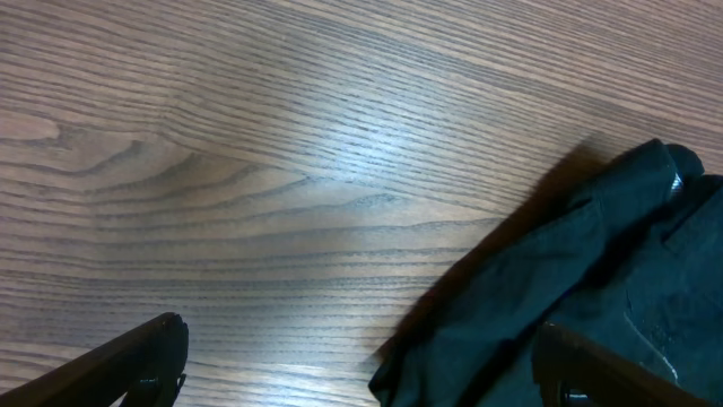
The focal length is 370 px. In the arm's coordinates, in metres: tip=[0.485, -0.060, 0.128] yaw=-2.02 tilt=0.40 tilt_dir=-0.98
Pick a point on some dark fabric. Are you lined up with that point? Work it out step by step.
Dark fabric: pixel (591, 244)
Where the gripper would land: (315, 235)
Gap right in the picture ≈ 0.176 m
Gap up in the picture ≈ -0.007 m
Picture right, in the arm's axes = (cos(yaw), sin(yaw)) = (cos(-2.02), sin(-2.02)) = (-0.434, -0.901)
Picture up, in the arm's axes = (-sin(yaw), cos(yaw)) = (0.901, -0.434)
Move = gap right × picture right + gap up × picture up = 0.176 × (-0.434, -0.901) + (-0.007) × (0.901, -0.434) = (-0.083, -0.156) m
Target = tip + move = (0.485, -0.060) + (-0.083, -0.156) = (0.402, -0.216) m
Length of the move = √((-0.083)² + (-0.156)²) = 0.177 m
Lined up (within 0.02 m)? 0.177 ≥ 0.02, so no
